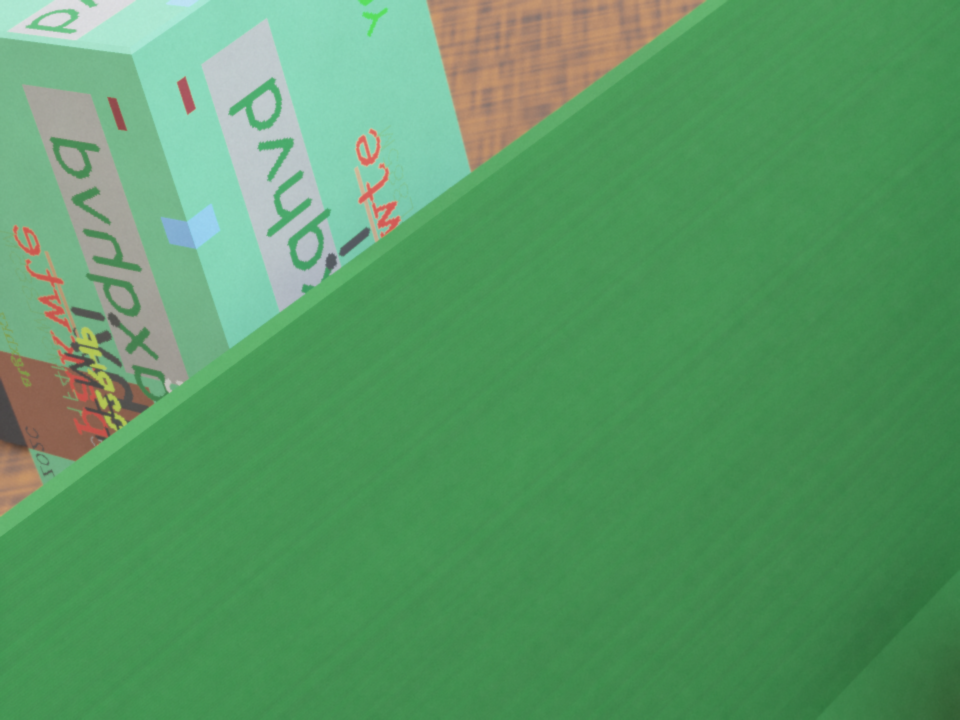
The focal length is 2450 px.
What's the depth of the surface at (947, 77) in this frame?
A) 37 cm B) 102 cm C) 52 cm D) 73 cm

C)

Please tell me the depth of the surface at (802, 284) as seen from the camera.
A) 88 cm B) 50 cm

B)

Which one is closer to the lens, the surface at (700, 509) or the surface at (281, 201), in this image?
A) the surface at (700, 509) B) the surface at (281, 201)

B)

